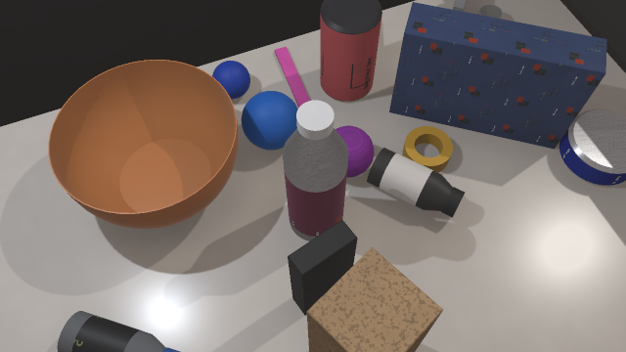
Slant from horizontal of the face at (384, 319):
0°
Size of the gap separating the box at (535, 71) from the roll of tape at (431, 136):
2 cm
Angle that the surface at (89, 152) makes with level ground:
61°
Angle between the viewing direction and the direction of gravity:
30°
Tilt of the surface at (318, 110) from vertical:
90°
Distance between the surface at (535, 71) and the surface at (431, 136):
13 cm
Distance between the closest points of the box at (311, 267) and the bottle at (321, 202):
3 cm
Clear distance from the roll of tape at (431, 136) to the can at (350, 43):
8 cm
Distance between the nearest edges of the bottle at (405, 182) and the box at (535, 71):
7 cm
